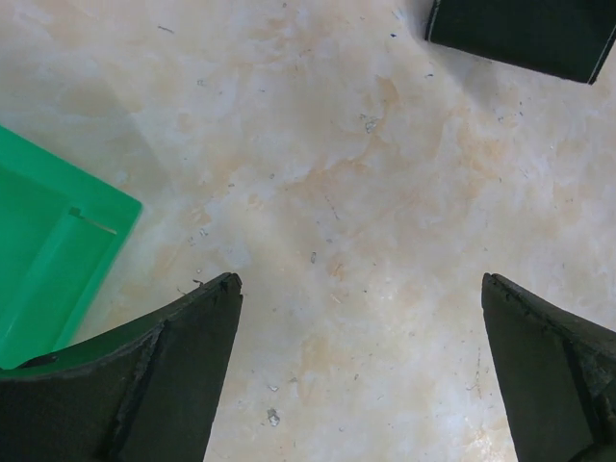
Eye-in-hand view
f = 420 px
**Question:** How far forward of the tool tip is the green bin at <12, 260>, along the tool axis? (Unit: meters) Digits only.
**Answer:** 0.023

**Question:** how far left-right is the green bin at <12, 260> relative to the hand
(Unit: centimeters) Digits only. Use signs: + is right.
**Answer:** -15.0

